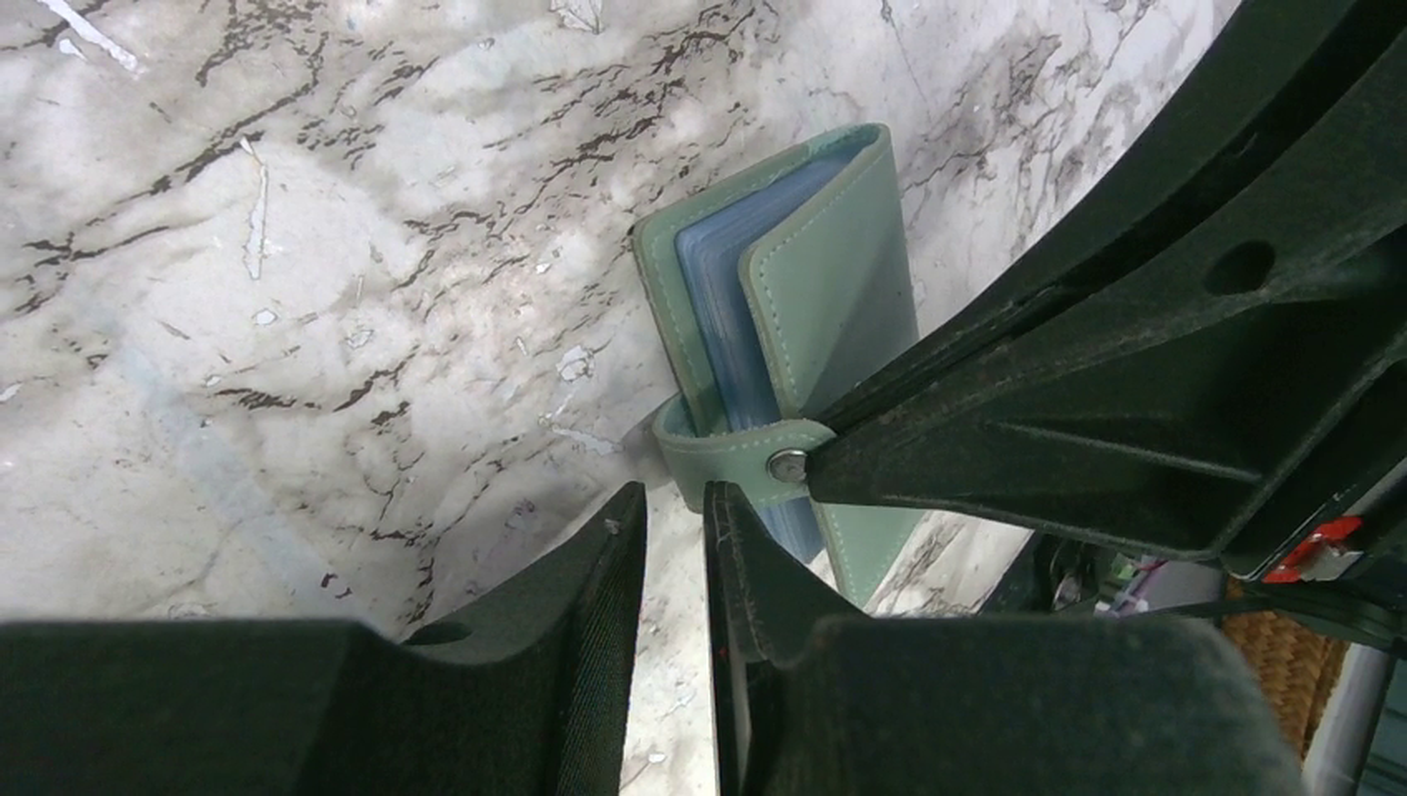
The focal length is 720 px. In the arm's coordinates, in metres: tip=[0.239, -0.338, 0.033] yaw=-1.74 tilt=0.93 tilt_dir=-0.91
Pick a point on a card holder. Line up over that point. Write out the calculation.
Card holder: at (823, 269)
Where the gripper would land: (615, 472)
Error right in the picture ≈ 0.036 m
Error up in the picture ≈ 0.046 m
Picture right, in the arm's axes = (cos(yaw), sin(yaw)) = (cos(-1.74), sin(-1.74)) = (-0.168, -0.986)
Picture up, in the arm's axes = (-sin(yaw), cos(yaw)) = (0.986, -0.168)
Move = error right * picture right + error up * picture up = 0.036 * (-0.168, -0.986) + 0.046 * (0.986, -0.168) = (0.039, -0.043) m
New position = tip + move = (0.239, -0.338) + (0.039, -0.043) = (0.278, -0.381) m
Length of the move = sqrt(0.039^2 + (-0.043)^2) = 0.058 m
Lined up before the move (within 0.02 m)? 0.058 >= 0.02, so no
